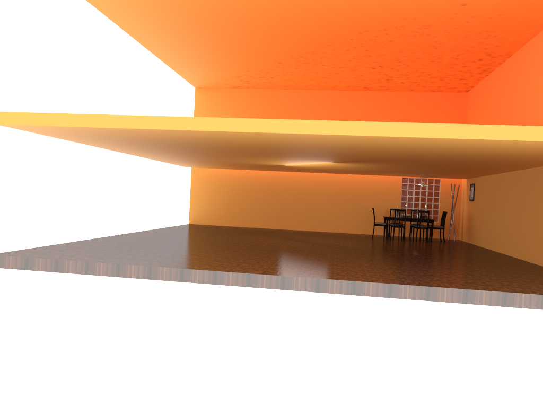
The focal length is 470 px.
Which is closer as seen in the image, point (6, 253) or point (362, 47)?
point (6, 253)

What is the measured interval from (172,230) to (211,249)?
150 inches

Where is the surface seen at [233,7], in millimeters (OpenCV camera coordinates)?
(-657, -3395, 8149)

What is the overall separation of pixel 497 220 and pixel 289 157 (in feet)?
16.3

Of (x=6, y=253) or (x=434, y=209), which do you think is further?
(x=434, y=209)

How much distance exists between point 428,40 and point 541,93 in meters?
2.31

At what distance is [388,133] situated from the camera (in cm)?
548

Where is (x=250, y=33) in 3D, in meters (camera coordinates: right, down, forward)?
(-0.42, -3.40, 9.40)

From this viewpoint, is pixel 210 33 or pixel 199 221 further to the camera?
pixel 199 221

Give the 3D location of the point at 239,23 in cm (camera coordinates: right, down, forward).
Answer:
(-60, -340, 886)

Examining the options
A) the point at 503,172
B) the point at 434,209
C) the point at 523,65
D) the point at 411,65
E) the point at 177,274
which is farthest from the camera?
the point at 434,209

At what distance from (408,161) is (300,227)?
5868mm

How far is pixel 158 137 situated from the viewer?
265 inches

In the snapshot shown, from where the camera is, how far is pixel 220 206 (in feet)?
47.1

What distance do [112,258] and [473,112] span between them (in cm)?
1036

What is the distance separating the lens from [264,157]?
9.11 meters

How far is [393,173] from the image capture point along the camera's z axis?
39.0 feet

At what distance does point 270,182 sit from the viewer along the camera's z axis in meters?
14.1

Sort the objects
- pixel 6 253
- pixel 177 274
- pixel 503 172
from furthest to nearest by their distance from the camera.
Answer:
pixel 503 172, pixel 6 253, pixel 177 274

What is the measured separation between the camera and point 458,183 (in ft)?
44.0

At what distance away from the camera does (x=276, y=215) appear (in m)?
14.1

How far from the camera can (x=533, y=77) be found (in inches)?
345

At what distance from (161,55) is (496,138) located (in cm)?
834
